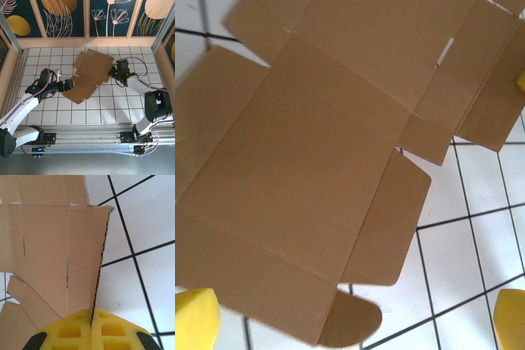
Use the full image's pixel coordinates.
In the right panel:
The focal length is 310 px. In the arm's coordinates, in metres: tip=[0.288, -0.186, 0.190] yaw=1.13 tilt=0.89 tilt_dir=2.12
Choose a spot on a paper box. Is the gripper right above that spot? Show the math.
Paper box: pixel (297, 157)
Going straight down, the gripper lands at: (224, 281)
Offset right in the picture: about 0.055 m
Offset up in the picture: about 0.109 m
Picture right, in the arm's axes = (cos(yaw), sin(yaw)) = (cos(1.13), sin(1.13)) = (0.427, 0.904)
Picture up, in the arm's axes = (-sin(yaw), cos(yaw)) = (-0.904, 0.427)
Move = offset right * picture right + offset up * picture up = 0.055 * (0.427, 0.904) + 0.109 * (-0.904, 0.427) = (-0.075, 0.096) m
Goal = tip + move = (0.288, -0.186) + (-0.075, 0.096) = (0.213, -0.090) m
Distance to move = sqrt((-0.075)^2 + 0.096^2) = 0.122 m
Lined up (within 0.02 m)? 0.122 >= 0.02, so no
